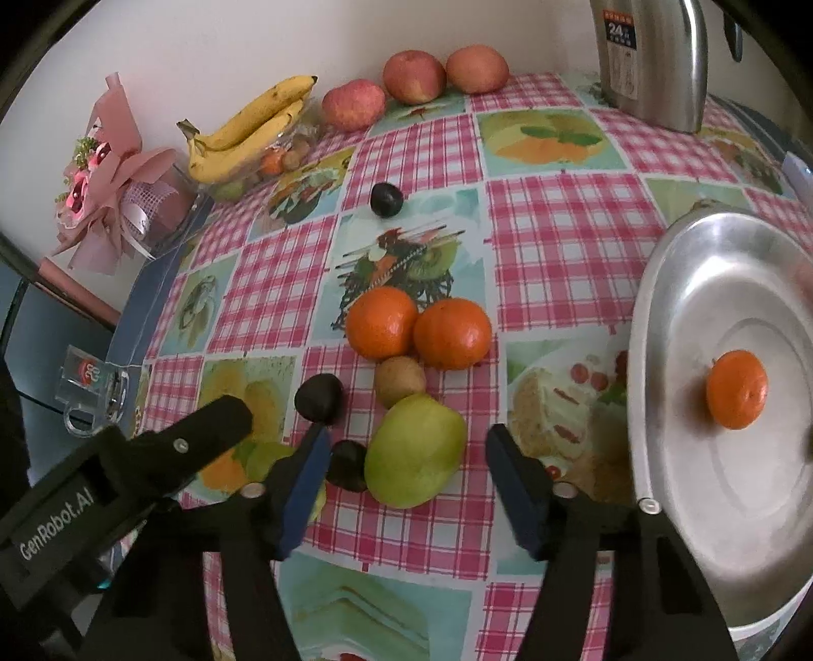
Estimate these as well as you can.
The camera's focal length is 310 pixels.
The real-world width of the bright orange mandarin at x=379, y=322 is close to 3.5 centimetres.
The real-world width of the green pear at x=416, y=448 is close to 3.6 centimetres.
Between the bright orange mandarin at x=379, y=322 and the green pear at x=416, y=448, the distance is 6.3 centimetres.
Of the bright orange mandarin at x=379, y=322 and the green pear at x=416, y=448, the more distant from the viewpoint is the bright orange mandarin.
